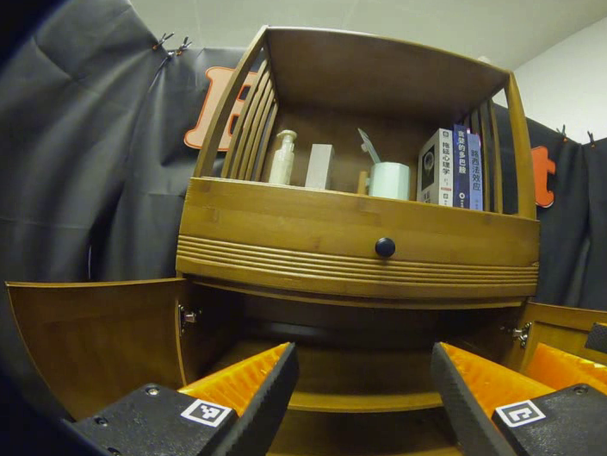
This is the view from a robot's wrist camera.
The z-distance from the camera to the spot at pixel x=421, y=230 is 32.9 centimeters.
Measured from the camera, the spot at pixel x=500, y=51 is 101.8 centimeters away.
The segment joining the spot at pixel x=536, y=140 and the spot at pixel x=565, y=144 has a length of 18.6 centimeters.
